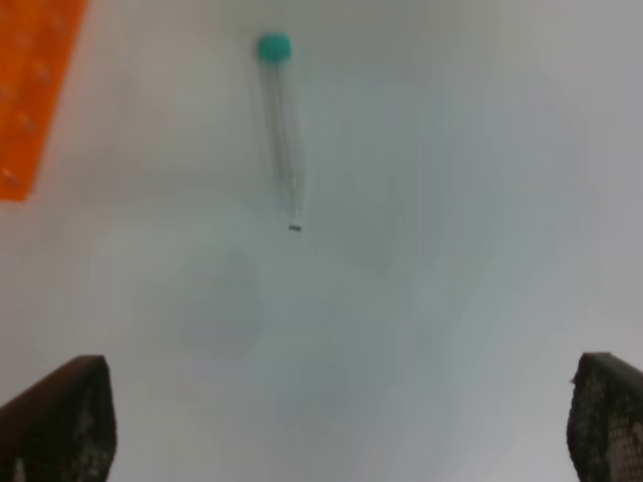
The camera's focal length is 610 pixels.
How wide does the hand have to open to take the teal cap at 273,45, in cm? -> Roughly 2.2 centimetres.
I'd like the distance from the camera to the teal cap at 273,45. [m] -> I'd say 0.418 metres.
